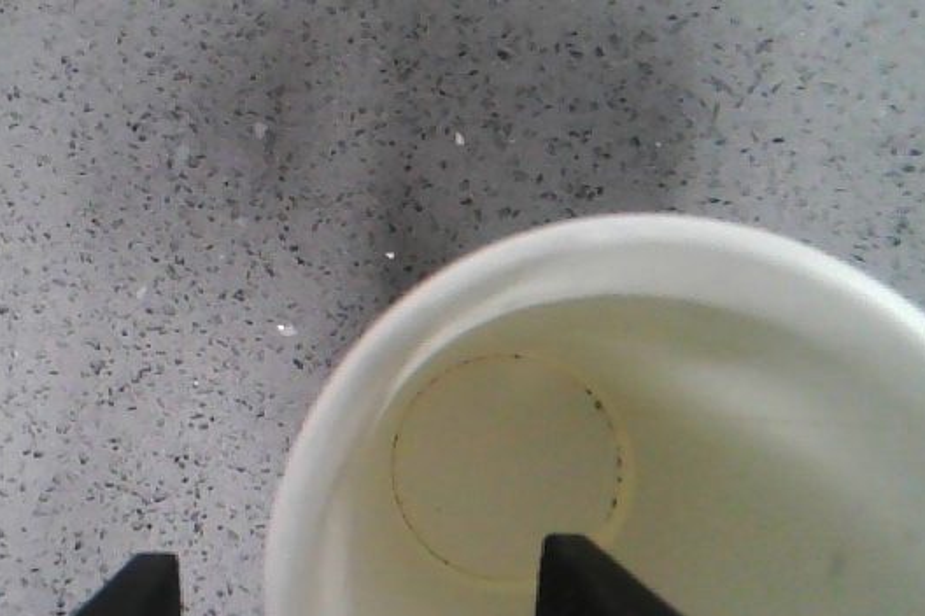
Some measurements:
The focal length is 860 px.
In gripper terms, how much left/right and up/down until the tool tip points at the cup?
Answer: Move 0.063 m to the right and 0.010 m up to align with the cup.
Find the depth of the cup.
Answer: 0.164 m.
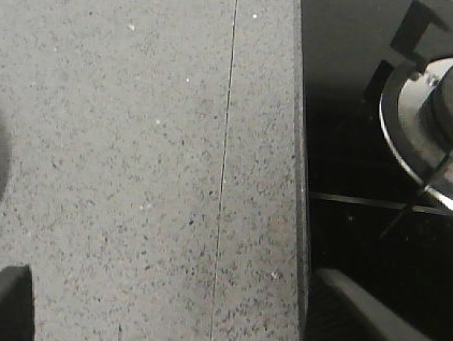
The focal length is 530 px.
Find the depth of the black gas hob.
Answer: 0.367 m.
